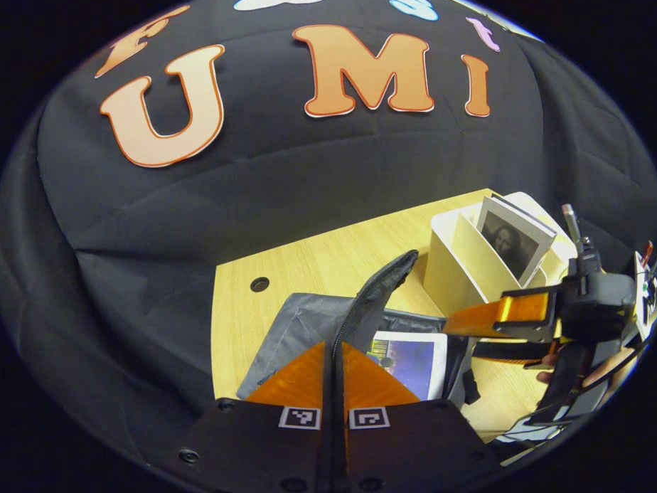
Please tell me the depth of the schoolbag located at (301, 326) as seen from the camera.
approx. 40.0 centimetres

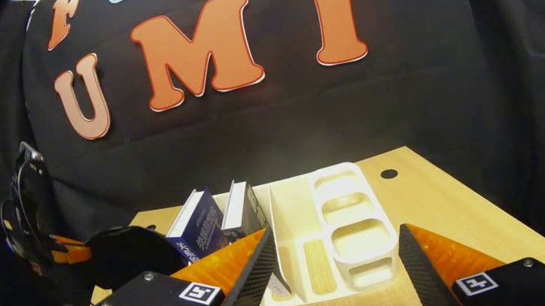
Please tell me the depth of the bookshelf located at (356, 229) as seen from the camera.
approx. 34.3 centimetres

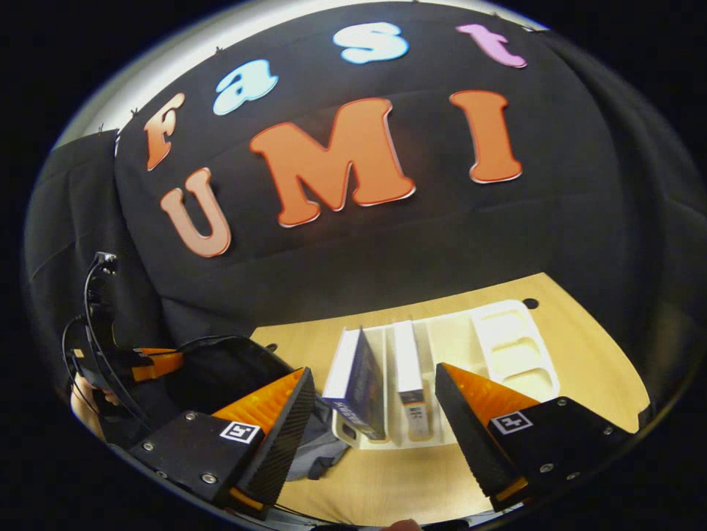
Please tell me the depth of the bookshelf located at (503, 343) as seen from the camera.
approx. 30.4 centimetres

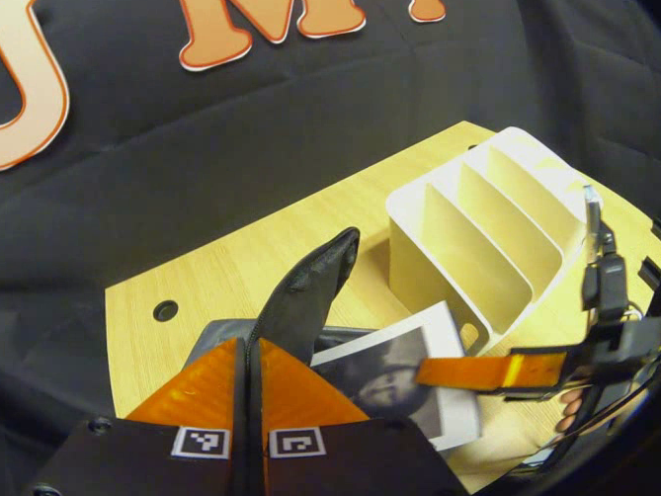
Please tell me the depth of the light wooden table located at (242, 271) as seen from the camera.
approx. 59.0 centimetres

